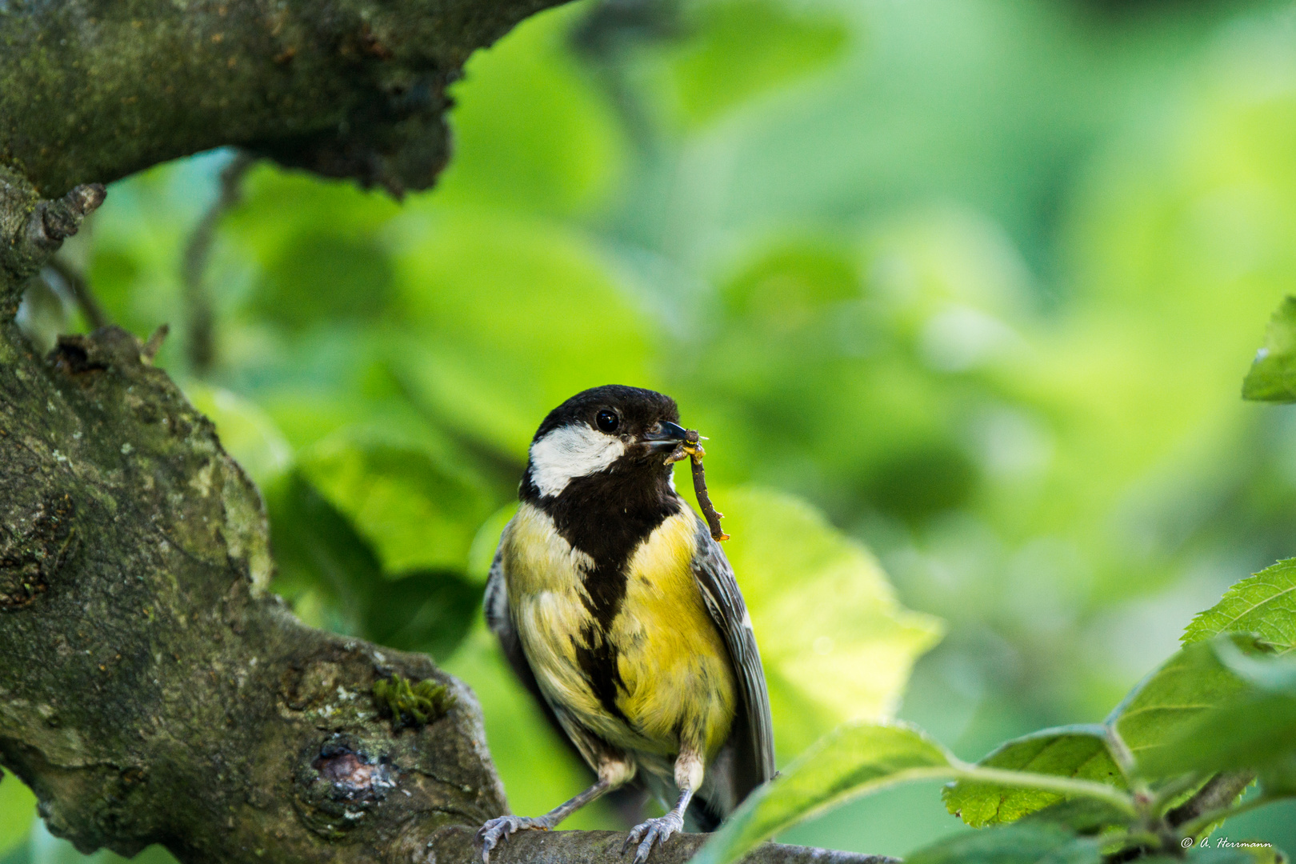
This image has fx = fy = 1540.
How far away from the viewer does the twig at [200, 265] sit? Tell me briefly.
About 45.6 centimetres from the camera.
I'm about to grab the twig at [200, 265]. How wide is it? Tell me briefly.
About 0.6 centimetres.
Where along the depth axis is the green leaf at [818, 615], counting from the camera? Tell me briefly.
That's 36.1 centimetres.
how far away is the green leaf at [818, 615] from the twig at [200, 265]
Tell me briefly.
I'd say 21.8 centimetres.
